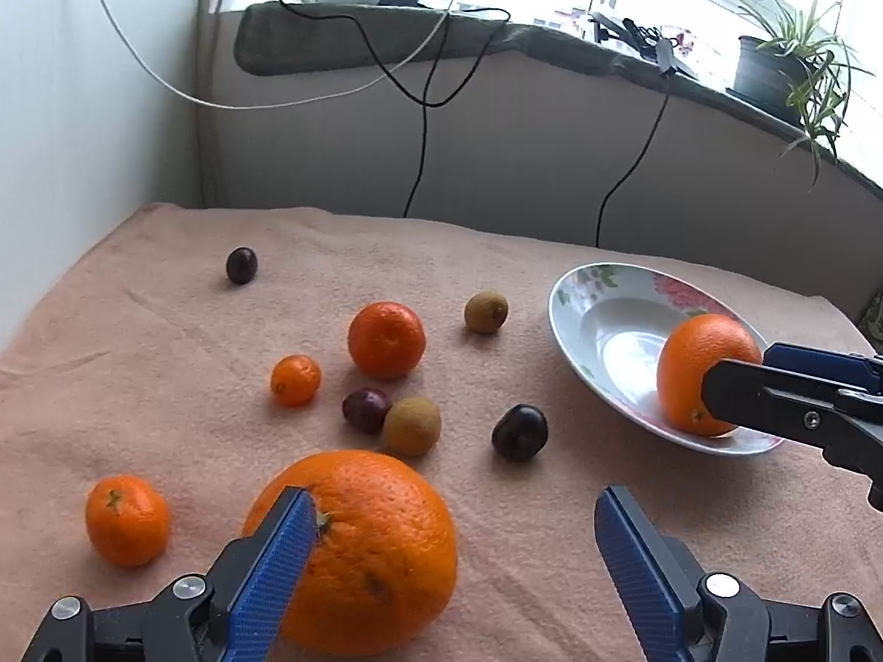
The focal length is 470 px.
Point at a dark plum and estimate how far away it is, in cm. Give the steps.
Location: (520, 431)
Endpoints: (499, 455), (543, 411)
Size in pixels = √((543 − 499)² + (455 − 411)²) = 62 px
True size ≈ 2.9 cm
Depth = focal length × true size / size in pixels = 470 × 2.9 / 62 = 22.0 cm
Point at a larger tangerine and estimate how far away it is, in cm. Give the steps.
Location: (387, 339)
Endpoints: (346, 340), (426, 340)
Size in pixels = 426 − 346 = 80 px
True size ≈ 4.2 cm
Depth = focal length × true size / size in pixels = 470 × 4.2 / 80 = 24.7 cm
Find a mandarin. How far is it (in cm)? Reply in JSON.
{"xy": [126, 520], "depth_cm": 13.3}
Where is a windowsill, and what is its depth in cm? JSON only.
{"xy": [390, 45], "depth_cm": 39.7}
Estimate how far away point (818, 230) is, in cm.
56.0
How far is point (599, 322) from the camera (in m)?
0.30
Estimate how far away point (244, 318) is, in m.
0.27
